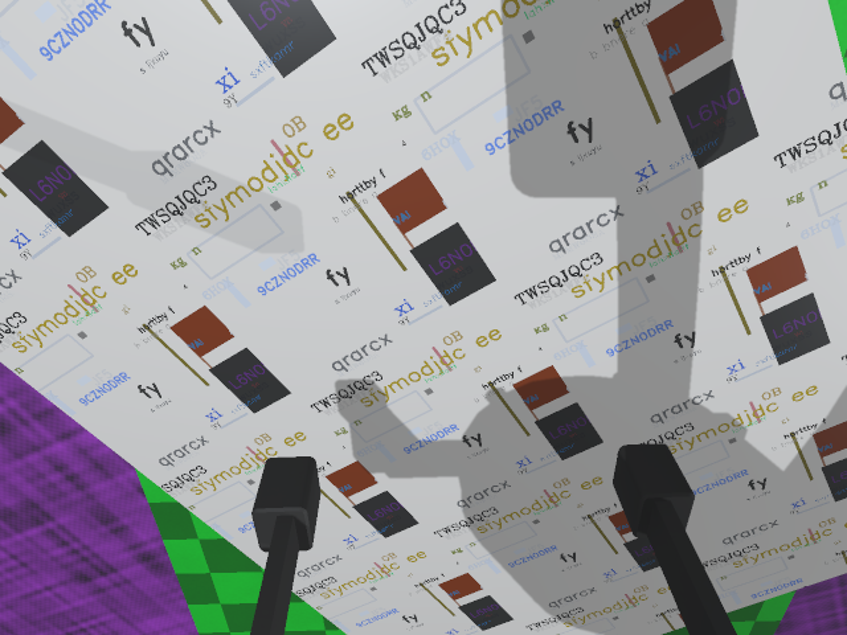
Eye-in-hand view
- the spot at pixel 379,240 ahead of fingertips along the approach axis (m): 0.042
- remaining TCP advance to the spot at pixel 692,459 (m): 0.043
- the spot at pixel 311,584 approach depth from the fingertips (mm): 47
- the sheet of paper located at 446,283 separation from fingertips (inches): 1.9
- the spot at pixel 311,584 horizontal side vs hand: left
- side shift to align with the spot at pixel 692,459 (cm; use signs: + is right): 7.5
